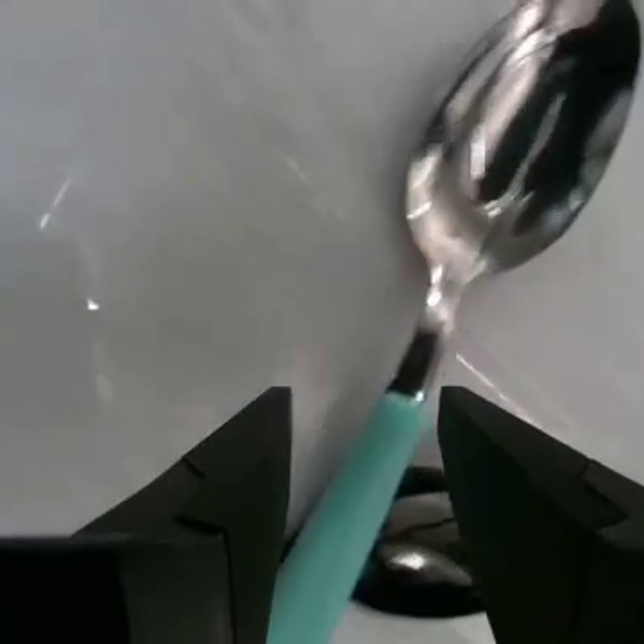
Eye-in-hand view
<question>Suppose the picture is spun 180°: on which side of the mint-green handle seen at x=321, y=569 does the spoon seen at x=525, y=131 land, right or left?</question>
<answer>Left.</answer>
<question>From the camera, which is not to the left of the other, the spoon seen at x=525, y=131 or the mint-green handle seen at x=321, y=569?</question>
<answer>The spoon.</answer>
